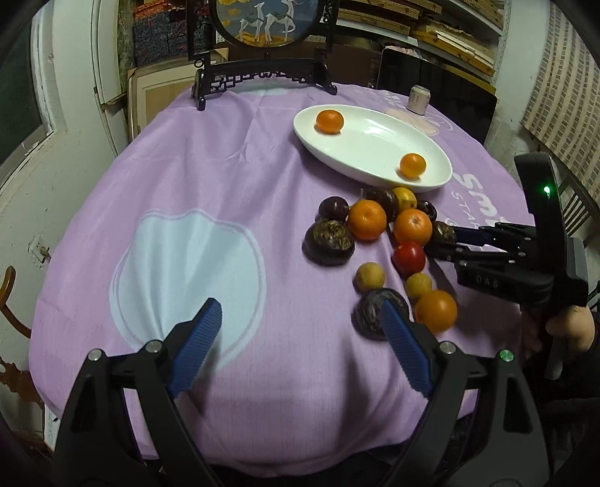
the spot at 287,89 z distance from camera (inches) ... 22.2
the spot at 236,86 distance from the spot at 333,295 (inches) ... 23.1
the spot at 270,49 z-depth (inches) ... 17.6
z offset the spot at 333,295 from the spot at 425,302 (inches) ... 1.1
